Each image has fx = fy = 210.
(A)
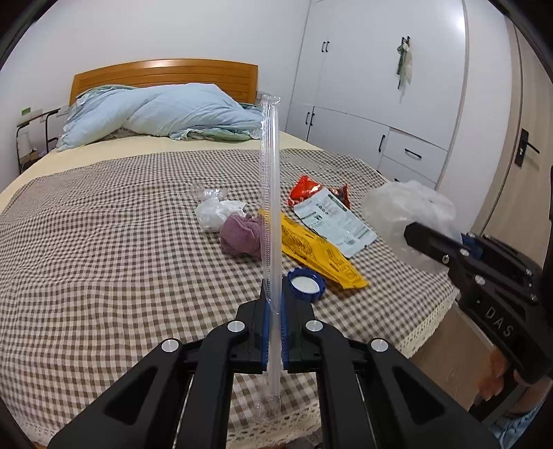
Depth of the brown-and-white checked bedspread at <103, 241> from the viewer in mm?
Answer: ~273mm
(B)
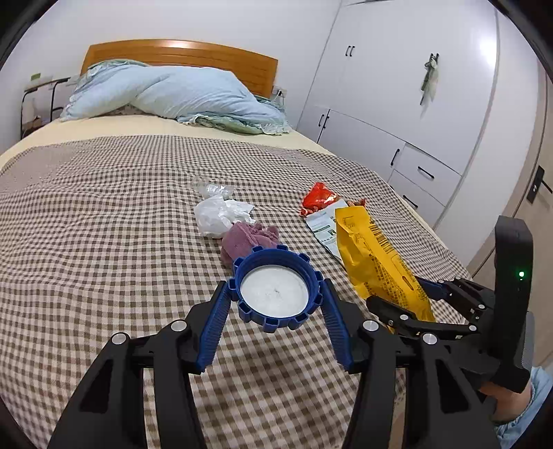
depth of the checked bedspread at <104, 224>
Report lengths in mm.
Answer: ~239mm
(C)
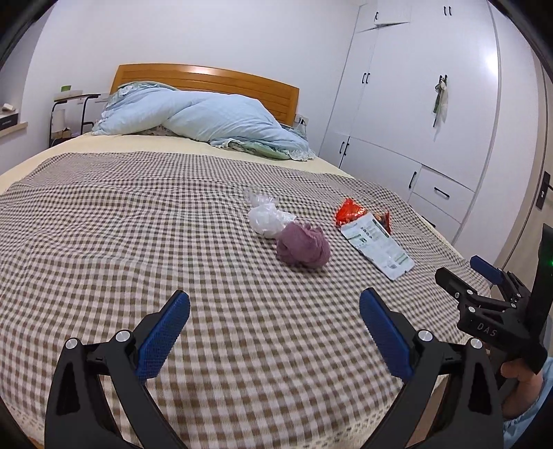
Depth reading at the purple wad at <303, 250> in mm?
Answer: ~284mm
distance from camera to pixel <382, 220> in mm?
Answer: ~480mm
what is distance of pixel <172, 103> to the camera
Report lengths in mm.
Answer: ~1032mm
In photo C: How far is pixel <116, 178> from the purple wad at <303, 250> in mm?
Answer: ~474mm
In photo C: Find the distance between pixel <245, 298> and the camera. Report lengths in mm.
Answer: ~223mm
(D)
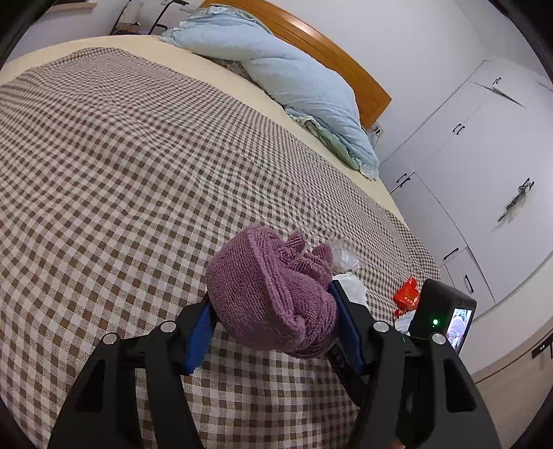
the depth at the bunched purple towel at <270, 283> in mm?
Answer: ~88mm
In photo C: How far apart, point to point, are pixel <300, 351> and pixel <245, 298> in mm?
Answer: ~81mm
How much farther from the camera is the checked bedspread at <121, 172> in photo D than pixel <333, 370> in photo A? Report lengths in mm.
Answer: 113mm
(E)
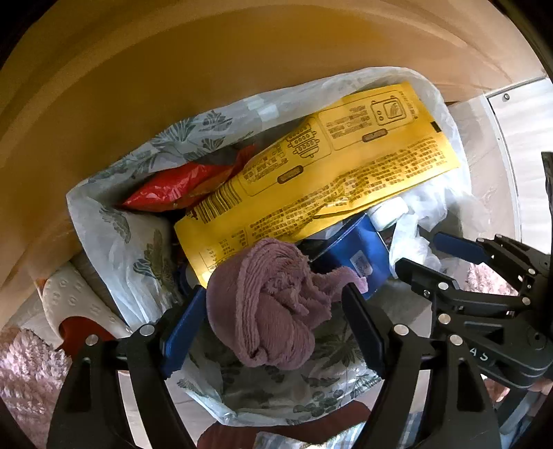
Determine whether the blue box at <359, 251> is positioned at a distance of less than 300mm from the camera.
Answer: Yes
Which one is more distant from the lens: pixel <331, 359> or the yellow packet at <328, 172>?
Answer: Pixel <331, 359>
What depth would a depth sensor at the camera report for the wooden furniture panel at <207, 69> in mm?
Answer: ~59mm
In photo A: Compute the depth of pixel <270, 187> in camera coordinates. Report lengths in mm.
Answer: ~113mm
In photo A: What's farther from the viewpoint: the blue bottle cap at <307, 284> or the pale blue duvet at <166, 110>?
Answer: The pale blue duvet
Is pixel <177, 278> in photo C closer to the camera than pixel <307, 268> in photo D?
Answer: No
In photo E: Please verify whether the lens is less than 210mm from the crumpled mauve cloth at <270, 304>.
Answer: Yes
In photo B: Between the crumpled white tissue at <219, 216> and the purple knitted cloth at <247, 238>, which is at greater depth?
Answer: The crumpled white tissue
